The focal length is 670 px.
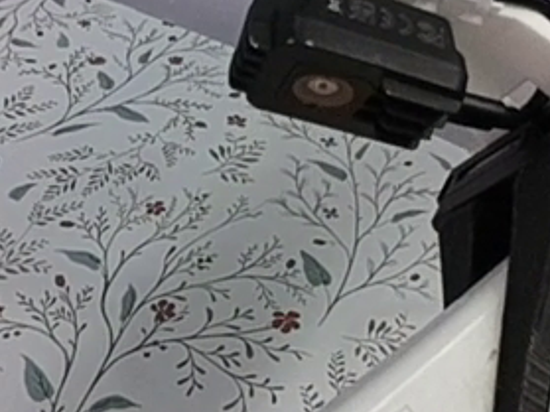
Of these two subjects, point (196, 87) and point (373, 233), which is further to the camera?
point (196, 87)

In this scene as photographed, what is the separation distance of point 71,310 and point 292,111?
0.271m

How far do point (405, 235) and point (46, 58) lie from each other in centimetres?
36.0

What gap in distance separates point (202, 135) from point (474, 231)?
1.268 ft

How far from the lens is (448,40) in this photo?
0.509 ft

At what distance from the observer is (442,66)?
150 mm

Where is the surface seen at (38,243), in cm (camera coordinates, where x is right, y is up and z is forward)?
(-15.6, -2.6, 42.5)

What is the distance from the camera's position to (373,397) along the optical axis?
134mm

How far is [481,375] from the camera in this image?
0.141m

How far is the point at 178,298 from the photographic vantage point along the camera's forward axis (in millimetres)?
414

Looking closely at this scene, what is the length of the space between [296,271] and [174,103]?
0.202m

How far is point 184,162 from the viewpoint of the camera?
510 millimetres

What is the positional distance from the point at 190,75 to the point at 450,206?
1.452ft

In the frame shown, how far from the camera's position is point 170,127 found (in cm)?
54.1

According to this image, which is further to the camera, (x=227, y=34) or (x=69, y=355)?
(x=227, y=34)

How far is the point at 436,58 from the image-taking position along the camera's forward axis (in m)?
0.151

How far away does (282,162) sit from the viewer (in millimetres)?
530

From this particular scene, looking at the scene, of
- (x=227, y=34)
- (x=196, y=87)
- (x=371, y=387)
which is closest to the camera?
(x=371, y=387)

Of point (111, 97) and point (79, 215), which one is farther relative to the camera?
point (111, 97)

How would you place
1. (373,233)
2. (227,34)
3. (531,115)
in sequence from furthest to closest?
(227,34), (373,233), (531,115)

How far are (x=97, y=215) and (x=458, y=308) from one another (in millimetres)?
346

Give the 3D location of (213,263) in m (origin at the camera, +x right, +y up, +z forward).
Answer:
(-0.040, -0.038, 0.441)

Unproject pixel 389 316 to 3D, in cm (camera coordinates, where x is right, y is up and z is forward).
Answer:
(7.4, -7.2, 43.0)
